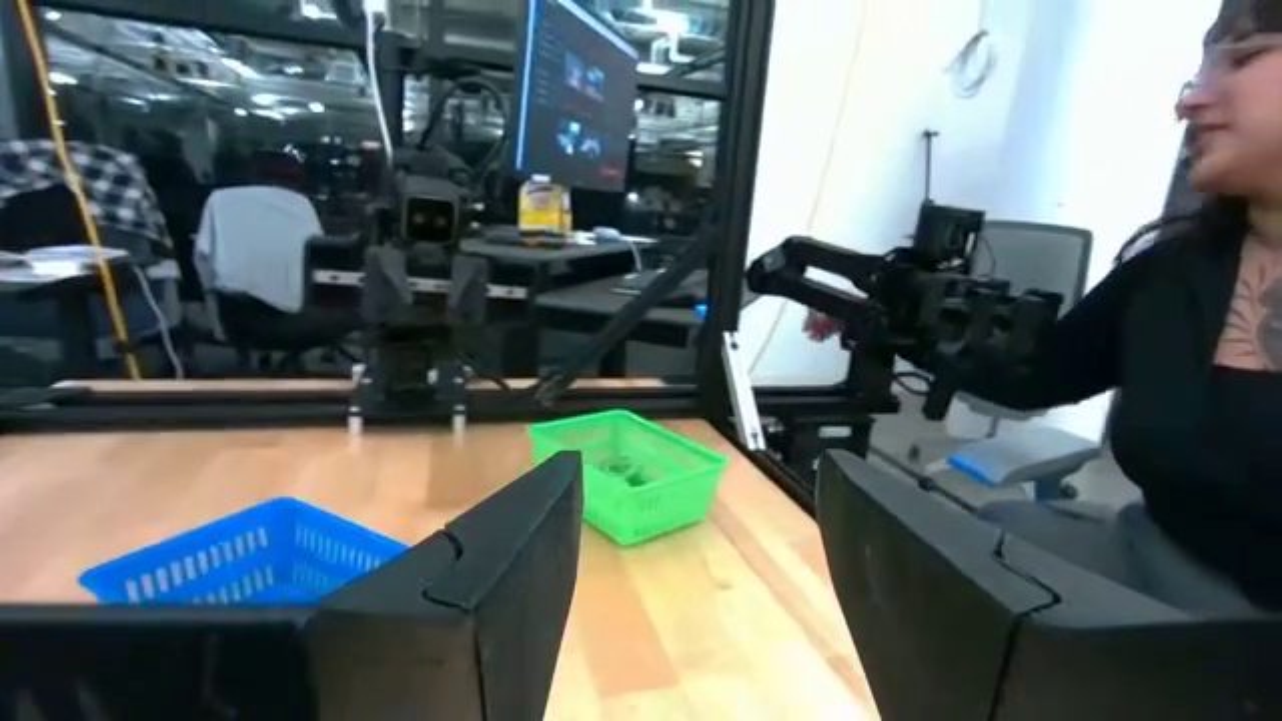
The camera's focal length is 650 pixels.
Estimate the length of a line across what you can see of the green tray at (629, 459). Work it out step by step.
True span ≈ 17.1 cm
Opposite edges: (530, 435), (705, 515)
Apparent span = sqrt((705 - 530)^2 + (515 - 435)^2) = 192 px
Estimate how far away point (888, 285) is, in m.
0.853
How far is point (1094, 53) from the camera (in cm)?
289.1
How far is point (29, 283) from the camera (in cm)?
183.5
